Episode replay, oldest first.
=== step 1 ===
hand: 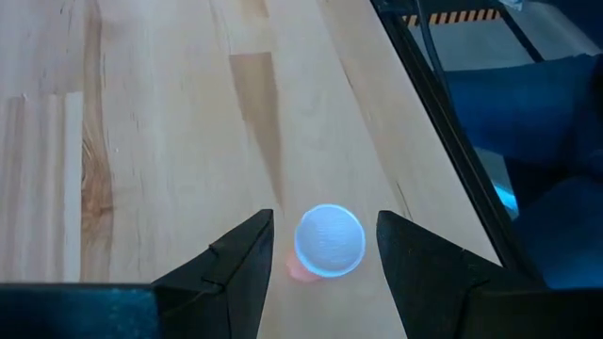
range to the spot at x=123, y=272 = 6.1 inches
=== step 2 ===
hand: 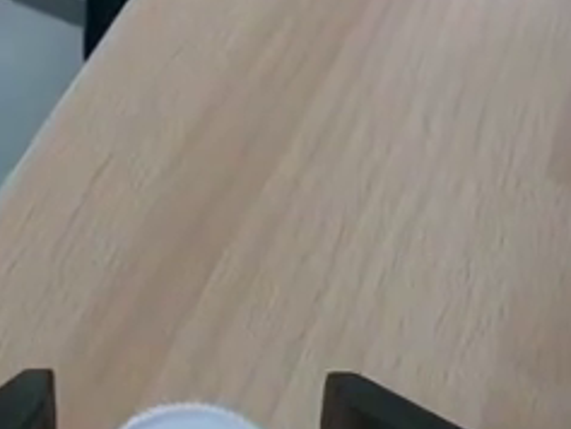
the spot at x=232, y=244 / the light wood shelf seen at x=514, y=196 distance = 2.7 inches
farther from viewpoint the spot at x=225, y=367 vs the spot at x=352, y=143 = The spot at x=352, y=143
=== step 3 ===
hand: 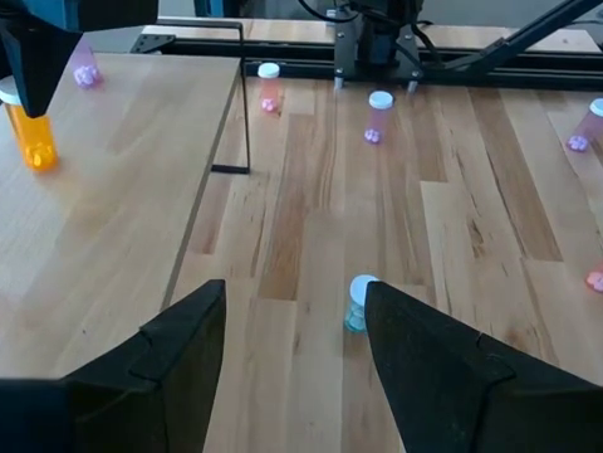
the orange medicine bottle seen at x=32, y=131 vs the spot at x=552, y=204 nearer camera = The orange medicine bottle seen at x=32, y=131
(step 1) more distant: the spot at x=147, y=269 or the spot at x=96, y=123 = The spot at x=96, y=123
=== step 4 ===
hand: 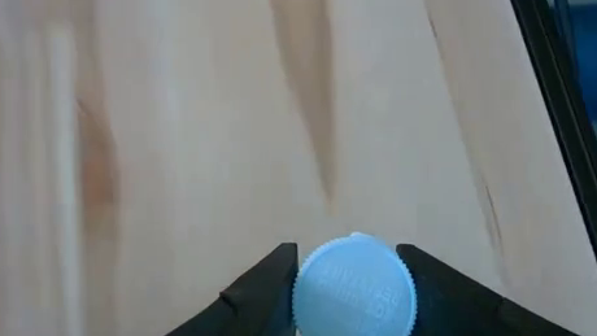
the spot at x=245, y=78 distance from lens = 8.1 inches
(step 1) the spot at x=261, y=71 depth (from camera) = 8.7 inches
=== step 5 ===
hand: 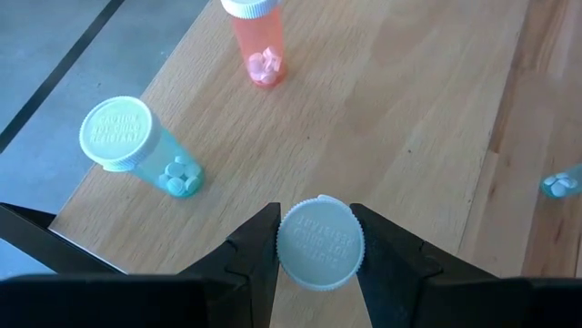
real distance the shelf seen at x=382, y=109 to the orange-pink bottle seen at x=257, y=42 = 3.0 inches
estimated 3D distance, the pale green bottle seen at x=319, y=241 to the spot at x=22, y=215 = 5.2 inches
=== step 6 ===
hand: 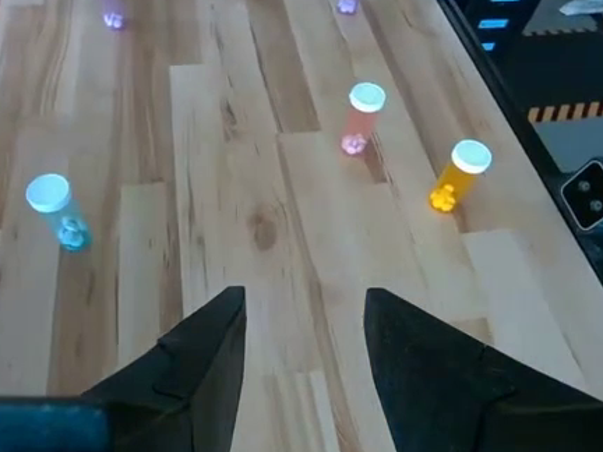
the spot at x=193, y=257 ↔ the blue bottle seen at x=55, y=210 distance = 3.9 inches
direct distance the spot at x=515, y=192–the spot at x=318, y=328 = 8.5 inches
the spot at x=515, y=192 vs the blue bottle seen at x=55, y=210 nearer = The blue bottle seen at x=55, y=210
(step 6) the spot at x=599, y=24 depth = 83.8 inches
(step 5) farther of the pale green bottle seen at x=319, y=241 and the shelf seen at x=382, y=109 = The shelf
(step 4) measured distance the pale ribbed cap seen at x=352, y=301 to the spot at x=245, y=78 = 5.7 inches
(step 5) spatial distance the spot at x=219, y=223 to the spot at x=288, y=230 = 3.0 inches
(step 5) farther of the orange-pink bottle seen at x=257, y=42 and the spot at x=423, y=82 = The spot at x=423, y=82
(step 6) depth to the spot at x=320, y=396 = 11.5 inches
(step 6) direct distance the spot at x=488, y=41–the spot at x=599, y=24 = 72.5 inches
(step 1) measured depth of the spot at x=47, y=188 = 6.5 inches
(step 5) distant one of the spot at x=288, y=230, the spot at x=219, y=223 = The spot at x=219, y=223
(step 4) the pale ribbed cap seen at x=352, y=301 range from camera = 3.3 inches
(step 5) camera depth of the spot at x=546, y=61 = 13.3 inches
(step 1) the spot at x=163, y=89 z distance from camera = 8.0 inches
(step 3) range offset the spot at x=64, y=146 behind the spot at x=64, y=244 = 2.2 inches
